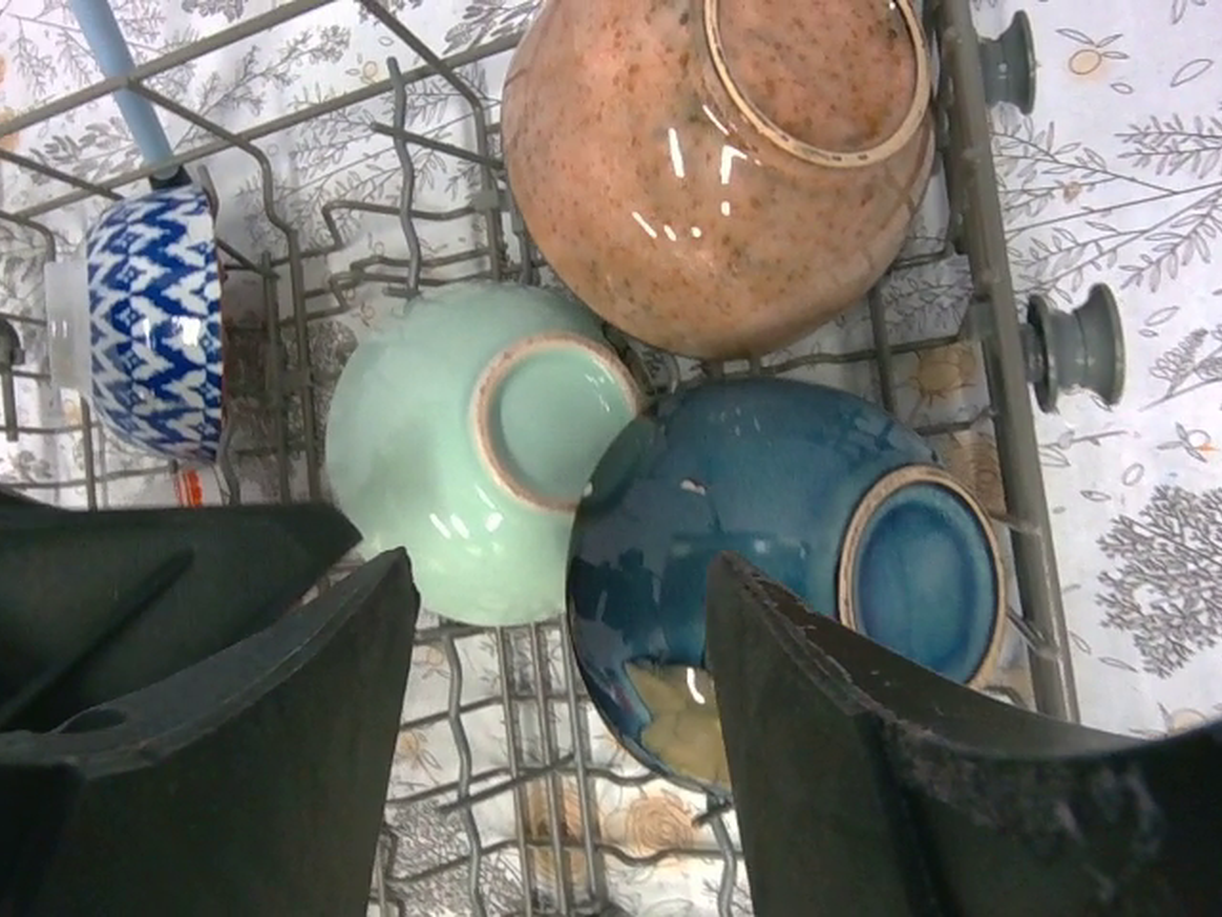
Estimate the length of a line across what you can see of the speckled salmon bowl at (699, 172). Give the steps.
True size ≈ 11.1 cm
Edge pixels: (510, 179), (925, 179)
Apparent size = 925 - 510 = 415 px
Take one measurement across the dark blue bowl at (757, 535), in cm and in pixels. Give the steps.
True size ≈ 10.3 cm
Edge pixels: (574, 648), (957, 483)
Apparent size = sqrt((957 - 574)^2 + (648 - 483)^2) = 417 px
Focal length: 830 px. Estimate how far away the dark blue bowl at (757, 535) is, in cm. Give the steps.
Distance = focal length * true size / apparent size = 830 * 10.3 / 417 = 20.5 cm
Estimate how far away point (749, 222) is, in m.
0.203
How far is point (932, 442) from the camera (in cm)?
28.0
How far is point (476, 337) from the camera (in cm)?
24.2
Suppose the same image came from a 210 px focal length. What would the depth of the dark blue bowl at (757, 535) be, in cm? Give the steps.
Distance = focal length * true size / apparent size = 210 * 10.3 / 417 = 5.2 cm
